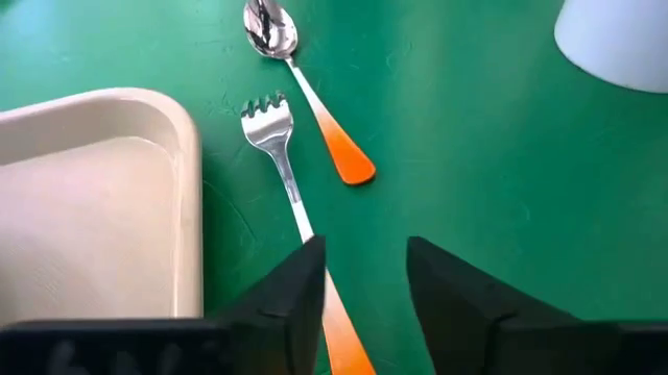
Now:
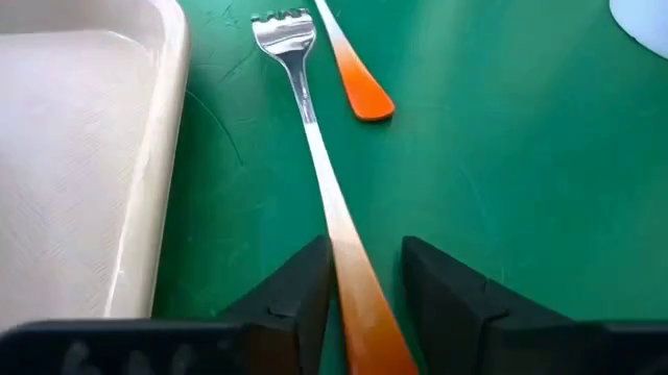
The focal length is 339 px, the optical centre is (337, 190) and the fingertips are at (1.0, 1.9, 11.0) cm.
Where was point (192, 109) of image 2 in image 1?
[208, 196]
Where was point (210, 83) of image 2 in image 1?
[220, 169]
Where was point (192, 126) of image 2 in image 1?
[210, 212]
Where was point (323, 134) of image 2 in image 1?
[308, 210]
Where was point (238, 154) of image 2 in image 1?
[251, 230]
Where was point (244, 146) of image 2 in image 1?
[254, 222]
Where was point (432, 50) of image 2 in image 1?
[407, 107]
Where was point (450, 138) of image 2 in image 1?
[428, 188]
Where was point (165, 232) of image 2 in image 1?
[205, 297]
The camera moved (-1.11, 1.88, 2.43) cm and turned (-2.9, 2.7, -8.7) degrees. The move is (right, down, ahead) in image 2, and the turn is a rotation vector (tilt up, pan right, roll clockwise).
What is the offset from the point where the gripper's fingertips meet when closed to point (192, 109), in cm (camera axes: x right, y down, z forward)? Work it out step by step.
In image 1: (208, 196)
Lens distortion: small
Without the rotation = (208, 196) rotated by (2.9, -2.7, 8.7) degrees = (191, 158)
Disparity in y = 158 − 109 = 49 px
Pixels from centre = 158 − 190 = -32 px
Depth = (focal length × move down − pixels from centre × move ahead) / disparity = (339 × 1.88 − (-32) × 2.43) / 49 = (637.32 − (-77.76)) / 49 = 715.08 / 49 = 14.6 cm
Right of the camera = (x − centre x) × depth / focal length = (192 − 337) × 14.6 / 339 = -6.2 cm
Down from the camera = (y − centre y) × depth / focal length = (109 − 190) × 14.6 / 339 = -3.5 cm
From the fingertips = (right, down, depth) − fingertips = (-6.2, -3.5, 14.6) − (1.0, 1.9, 11.0) = (-7.2, -5.4, 3.6) cm
Between the fingers? no
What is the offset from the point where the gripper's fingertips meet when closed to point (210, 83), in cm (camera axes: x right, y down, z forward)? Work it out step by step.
In image 1: (220, 169)
Lens distortion: small
Without the rotation = (220, 169) rotated by (2.9, -2.7, 8.7) degrees = (207, 132)
Disparity in y = 132 − 83 = 49 px
Pixels from centre = 132 − 190 = -58 px
Depth = (focal length × move down − pixels from centre × move ahead) / disparity = (339 × 1.88 − (-58) × 2.43) / 49 = (637.32 − (-140.94)) / 49 = 778.26 / 49 = 15.9 cm
Right of the camera = (x − centre x) × depth / focal length = (210 − 337) × 15.9 / 339 = -6.0 cm
Down from the camera = (y − centre y) × depth / focal length = (83 − 190) × 15.9 / 339 = -5.0 cm
From the fingertips = (right, down, depth) − fingertips = (-6.0, -5.0, 15.9) − (1.0, 1.9, 11.0) = (-7.0, -6.9, 4.9) cm
Between the fingers? no
